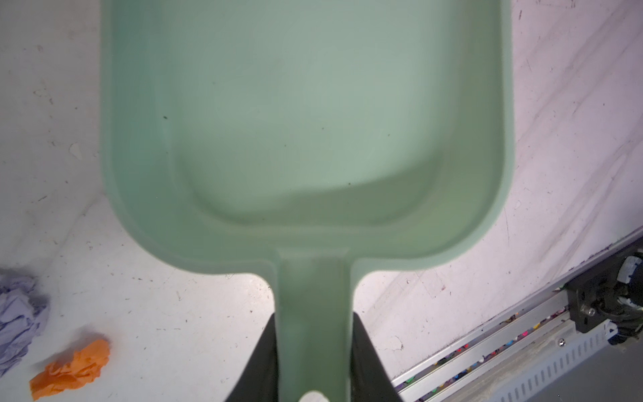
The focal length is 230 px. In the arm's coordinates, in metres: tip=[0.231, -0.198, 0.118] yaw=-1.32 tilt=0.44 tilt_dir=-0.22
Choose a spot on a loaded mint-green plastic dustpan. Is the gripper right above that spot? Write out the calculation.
Loaded mint-green plastic dustpan: at (306, 137)
Spot straight below the gripper: (314, 329)
Gap right in the picture ≈ 0.000 m
Gap up in the picture ≈ 0.075 m
Picture right, in the arm's axes = (cos(yaw), sin(yaw)) = (cos(-1.32), sin(-1.32)) = (0.248, -0.969)
Picture up, in the arm's axes = (-sin(yaw), cos(yaw)) = (0.969, 0.248)
Move = gap right × picture right + gap up × picture up = 0.000 × (0.248, -0.969) + 0.075 × (0.969, 0.248) = (0.073, 0.019) m
Goal = tip + move = (0.231, -0.198) + (0.073, 0.019) = (0.304, -0.179) m
Length of the move = √(0.073² + 0.019²) = 0.075 m
Lined up (within 0.02 m)? 0.075 ≥ 0.02, so no
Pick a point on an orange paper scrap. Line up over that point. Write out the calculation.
Orange paper scrap: at (70, 376)
Spot straight below the gripper: (314, 329)
Gap right in the picture ≈ -0.154 m
Gap up in the picture ≈ -0.071 m
Picture right, in the arm's axes = (cos(yaw), sin(yaw)) = (cos(-1.32), sin(-1.32)) = (0.248, -0.969)
Picture up, in the arm's axes = (-sin(yaw), cos(yaw)) = (0.969, 0.248)
Move = gap right × picture right + gap up × picture up = -0.154 × (0.248, -0.969) + (-0.071) × (0.969, 0.248) = (-0.107, 0.132) m
Goal = tip + move = (0.231, -0.198) + (-0.107, 0.132) = (0.124, -0.066) m
Length of the move = √((-0.107)² + 0.132²) = 0.170 m
Lined up before the move (within 0.02 m)? 0.170 ≥ 0.02, so no
